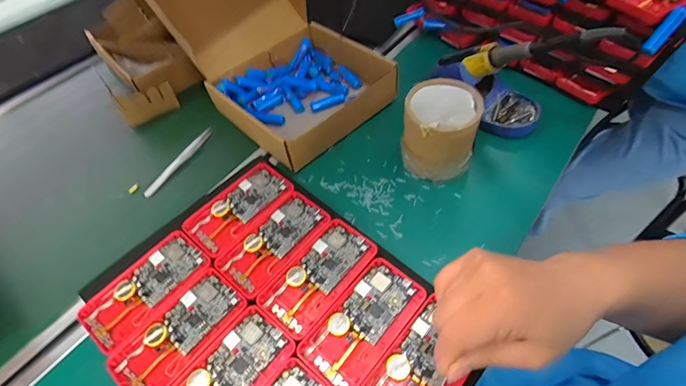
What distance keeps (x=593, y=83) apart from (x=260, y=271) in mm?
500

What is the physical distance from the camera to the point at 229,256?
1.269 feet

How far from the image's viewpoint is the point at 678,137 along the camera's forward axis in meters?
0.741

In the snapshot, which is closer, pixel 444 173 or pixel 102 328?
pixel 102 328

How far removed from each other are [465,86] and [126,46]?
1.721ft

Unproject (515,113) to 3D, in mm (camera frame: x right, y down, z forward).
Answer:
(238, -109, 507)

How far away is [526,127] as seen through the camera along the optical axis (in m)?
0.478

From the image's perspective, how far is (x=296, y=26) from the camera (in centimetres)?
61.7

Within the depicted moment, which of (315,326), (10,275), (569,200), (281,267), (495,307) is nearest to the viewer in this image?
(495,307)

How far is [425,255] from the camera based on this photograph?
0.398 meters

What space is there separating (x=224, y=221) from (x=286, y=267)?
0.311 ft

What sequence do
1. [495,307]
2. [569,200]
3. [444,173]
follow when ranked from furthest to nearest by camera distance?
[569,200] > [444,173] > [495,307]

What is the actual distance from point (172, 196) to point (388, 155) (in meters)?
0.330

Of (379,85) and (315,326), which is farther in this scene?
(379,85)

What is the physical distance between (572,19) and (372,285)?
447mm

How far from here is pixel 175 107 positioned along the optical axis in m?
0.582

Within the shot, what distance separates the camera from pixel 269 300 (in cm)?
35.8

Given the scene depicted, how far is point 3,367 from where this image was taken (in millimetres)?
410

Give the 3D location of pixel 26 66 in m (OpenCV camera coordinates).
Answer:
(-0.556, -0.221, 0.646)

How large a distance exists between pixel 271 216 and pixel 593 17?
473mm

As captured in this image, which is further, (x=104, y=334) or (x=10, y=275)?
(x=10, y=275)

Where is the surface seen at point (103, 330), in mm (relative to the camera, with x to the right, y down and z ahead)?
(-227, 130, 348)

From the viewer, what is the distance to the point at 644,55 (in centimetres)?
41.9
